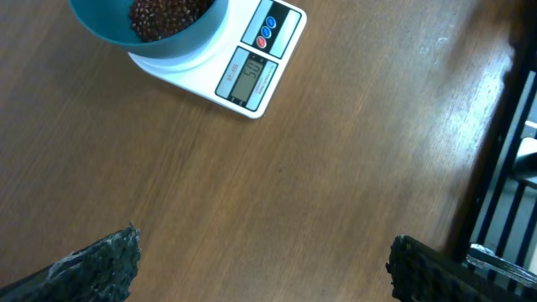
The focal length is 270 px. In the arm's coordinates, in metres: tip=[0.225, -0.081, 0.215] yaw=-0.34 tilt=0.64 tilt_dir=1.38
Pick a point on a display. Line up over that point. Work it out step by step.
Display: pixel (247, 80)
Going straight down, the gripper lands at: (288, 213)
Error right in the picture ≈ -0.048 m
Error up in the picture ≈ 0.158 m
Picture right, in the arm's axes = (cos(yaw), sin(yaw)) = (cos(-0.34), sin(-0.34)) = (0.943, -0.333)
Picture up, in the arm's axes = (-sin(yaw), cos(yaw)) = (0.333, 0.943)
Move = error right × picture right + error up × picture up = -0.048 × (0.943, -0.333) + 0.158 × (0.333, 0.943) = (0.007, 0.165) m
Goal = tip + move = (0.225, -0.081) + (0.007, 0.165) = (0.232, 0.084) m
Length of the move = √(0.007² + 0.165²) = 0.165 m
Lined up already (within 0.02 m)? 0.165 ≥ 0.02, so no
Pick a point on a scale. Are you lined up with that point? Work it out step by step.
Scale: pixel (230, 71)
Going straight down, the gripper lands at: (288, 213)
Error right in the picture ≈ -0.068 m
Error up in the picture ≈ 0.169 m
Picture right, in the arm's axes = (cos(yaw), sin(yaw)) = (cos(-0.34), sin(-0.34)) = (0.943, -0.333)
Picture up, in the arm's axes = (-sin(yaw), cos(yaw)) = (0.333, 0.943)
Move = error right × picture right + error up × picture up = -0.068 × (0.943, -0.333) + 0.169 × (0.333, 0.943) = (-0.008, 0.182) m
Goal = tip + move = (0.225, -0.081) + (-0.008, 0.182) = (0.217, 0.101) m
Length of the move = √((-0.008)² + 0.182²) = 0.182 m
Lined up (within 0.02 m)? 0.182 ≥ 0.02, so no
